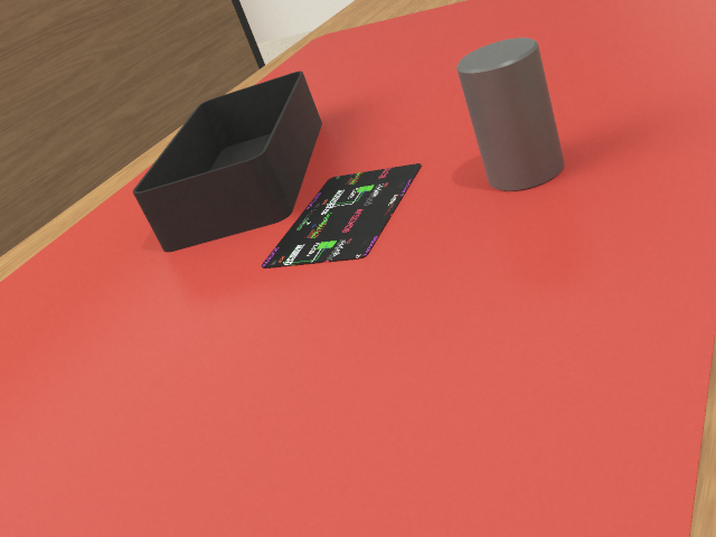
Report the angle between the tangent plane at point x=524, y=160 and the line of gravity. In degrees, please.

0

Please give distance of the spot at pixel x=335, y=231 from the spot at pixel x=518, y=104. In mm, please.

100

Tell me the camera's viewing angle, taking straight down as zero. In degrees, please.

62

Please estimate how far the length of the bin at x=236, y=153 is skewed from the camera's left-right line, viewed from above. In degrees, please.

85

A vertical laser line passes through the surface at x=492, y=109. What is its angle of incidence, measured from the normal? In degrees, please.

90

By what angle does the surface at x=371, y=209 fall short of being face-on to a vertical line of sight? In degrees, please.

0

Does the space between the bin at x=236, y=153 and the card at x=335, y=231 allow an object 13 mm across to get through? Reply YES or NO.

NO

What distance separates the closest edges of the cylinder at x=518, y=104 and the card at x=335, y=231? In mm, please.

41

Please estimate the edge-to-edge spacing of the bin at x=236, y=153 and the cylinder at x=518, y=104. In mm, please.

103

